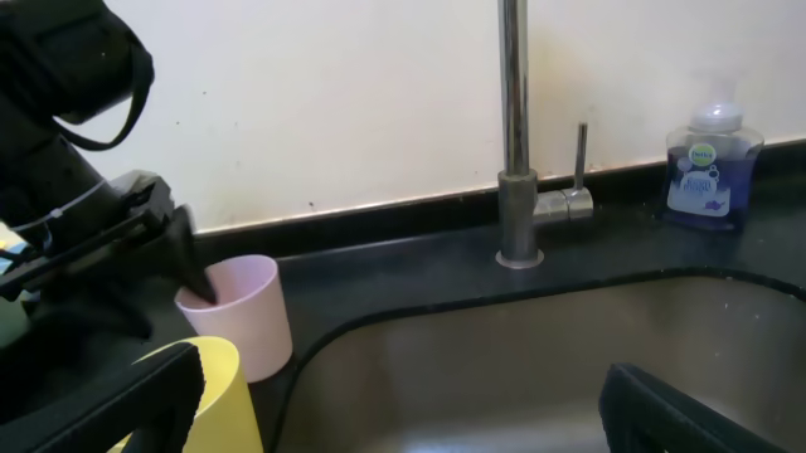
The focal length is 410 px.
toward the yellow cup @ (224, 432), the camera-relative depth direction for the tap: closer
The horizontal direction the tap must move in the image to reach the yellow cup @ (224, 432) is left.
To place the tap at the pink cup @ (247, 320), the robot would have to move it horizontally to the left in the image.
The way the yellow cup @ (224, 432) must go, vertically in the frame, to land at the pink cup @ (247, 320) is up.
the depth move for the yellow cup @ (224, 432) to reach the pink cup @ (247, 320), relative to the camera, is farther
Sliding the tap over to the yellow cup @ (224, 432) would move it in the image in this vertical direction: down.
